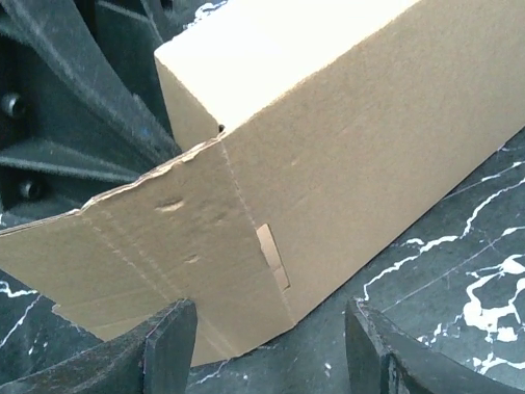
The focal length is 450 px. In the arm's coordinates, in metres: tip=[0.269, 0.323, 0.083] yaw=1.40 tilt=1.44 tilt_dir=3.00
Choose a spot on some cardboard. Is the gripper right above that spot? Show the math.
Cardboard: at (365, 96)
Spot straight below the gripper: (302, 370)
Error right in the picture ≈ 0.039 m
Error up in the picture ≈ 0.040 m
Picture right, in the arm's axes = (cos(yaw), sin(yaw)) = (cos(1.40), sin(1.40)) = (0.170, 0.985)
Picture up, in the arm's axes = (-sin(yaw), cos(yaw)) = (-0.985, 0.170)
Move = error right × picture right + error up × picture up = 0.039 × (0.170, 0.985) + 0.040 × (-0.985, 0.170) = (-0.033, 0.045) m
Goal = tip + move = (0.269, 0.323) + (-0.033, 0.045) = (0.236, 0.368) m
Distance to move = √((-0.033)² + 0.045²) = 0.056 m
Lined up (within 0.02 m)? 0.056 ≥ 0.02, so no
